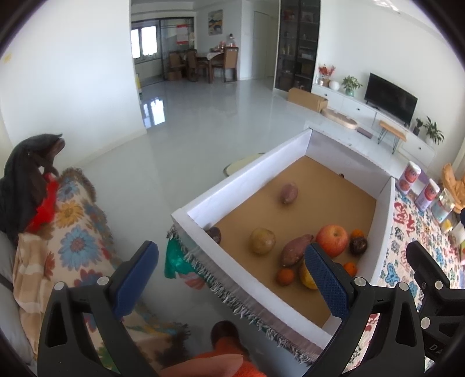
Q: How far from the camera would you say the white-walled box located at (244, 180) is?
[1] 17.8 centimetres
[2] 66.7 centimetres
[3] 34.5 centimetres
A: [3] 34.5 centimetres
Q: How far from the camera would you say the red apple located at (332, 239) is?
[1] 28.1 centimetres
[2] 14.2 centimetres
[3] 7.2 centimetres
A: [1] 28.1 centimetres
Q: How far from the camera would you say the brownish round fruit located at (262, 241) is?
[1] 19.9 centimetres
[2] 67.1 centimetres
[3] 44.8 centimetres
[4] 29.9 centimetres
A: [4] 29.9 centimetres
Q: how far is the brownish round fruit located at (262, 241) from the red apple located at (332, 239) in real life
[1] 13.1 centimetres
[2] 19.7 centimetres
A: [1] 13.1 centimetres
